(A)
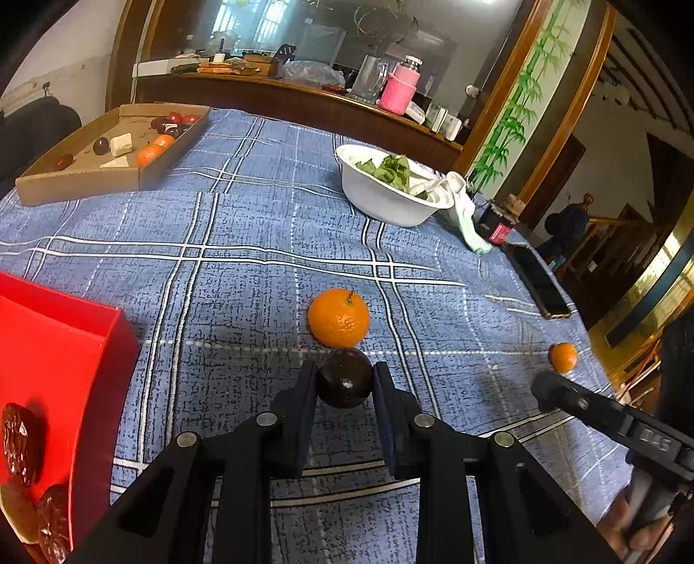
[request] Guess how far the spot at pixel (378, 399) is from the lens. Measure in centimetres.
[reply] ~9.7cm
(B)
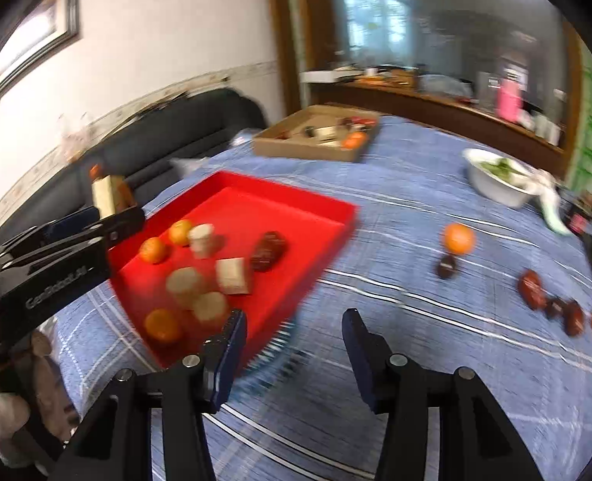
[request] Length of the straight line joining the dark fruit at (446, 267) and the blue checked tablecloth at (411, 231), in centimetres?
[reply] ~7.1cm
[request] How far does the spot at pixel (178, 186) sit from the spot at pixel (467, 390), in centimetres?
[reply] ~46.7cm
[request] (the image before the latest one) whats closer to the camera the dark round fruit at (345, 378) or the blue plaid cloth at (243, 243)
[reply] the dark round fruit
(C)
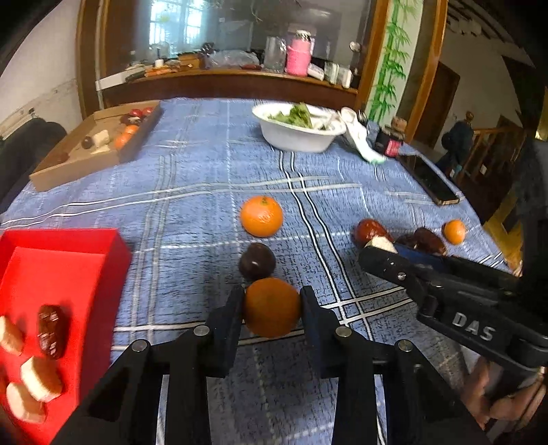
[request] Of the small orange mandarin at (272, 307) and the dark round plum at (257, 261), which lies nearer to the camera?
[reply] the small orange mandarin
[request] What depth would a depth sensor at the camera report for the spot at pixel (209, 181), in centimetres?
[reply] ~23.1cm
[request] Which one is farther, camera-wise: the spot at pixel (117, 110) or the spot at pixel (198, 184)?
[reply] the spot at pixel (117, 110)
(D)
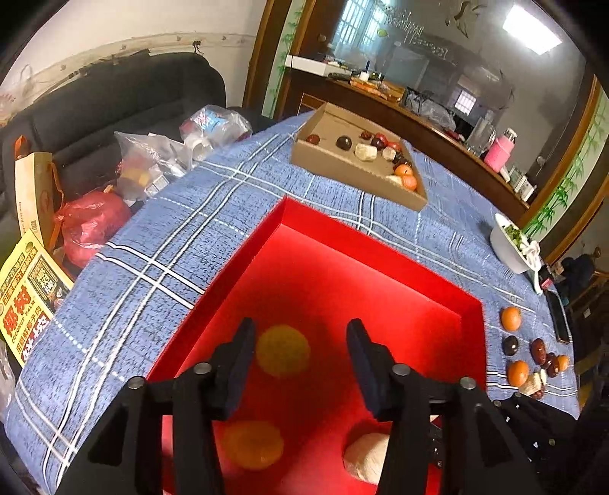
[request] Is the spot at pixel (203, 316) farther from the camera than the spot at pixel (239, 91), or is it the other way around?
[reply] the spot at pixel (239, 91)
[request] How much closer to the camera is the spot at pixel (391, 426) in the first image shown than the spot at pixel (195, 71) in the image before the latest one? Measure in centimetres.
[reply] 49.4cm
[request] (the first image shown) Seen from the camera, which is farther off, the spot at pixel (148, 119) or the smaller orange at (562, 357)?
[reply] the spot at pixel (148, 119)
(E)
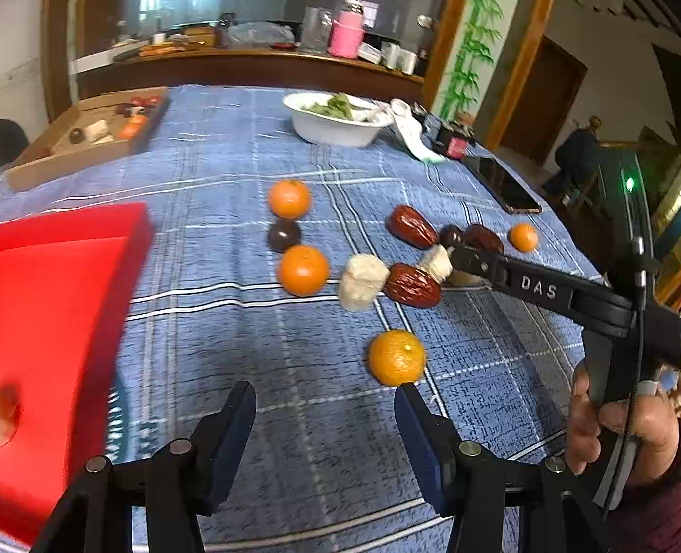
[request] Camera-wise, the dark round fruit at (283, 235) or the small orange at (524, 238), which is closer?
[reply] the dark round fruit
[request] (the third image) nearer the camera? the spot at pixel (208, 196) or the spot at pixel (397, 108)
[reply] the spot at pixel (208, 196)
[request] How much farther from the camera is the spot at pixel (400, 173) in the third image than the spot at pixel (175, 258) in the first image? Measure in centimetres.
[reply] 16.2cm
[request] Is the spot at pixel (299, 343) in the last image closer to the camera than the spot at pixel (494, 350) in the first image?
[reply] yes
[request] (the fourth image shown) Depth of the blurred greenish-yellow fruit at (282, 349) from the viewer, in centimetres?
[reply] ~14.9cm
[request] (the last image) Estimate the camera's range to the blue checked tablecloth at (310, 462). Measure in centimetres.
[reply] ~12.9cm
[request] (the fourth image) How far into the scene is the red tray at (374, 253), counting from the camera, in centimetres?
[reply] ~20.8cm
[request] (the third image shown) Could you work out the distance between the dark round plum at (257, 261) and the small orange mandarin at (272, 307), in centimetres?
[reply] ~4.6cm
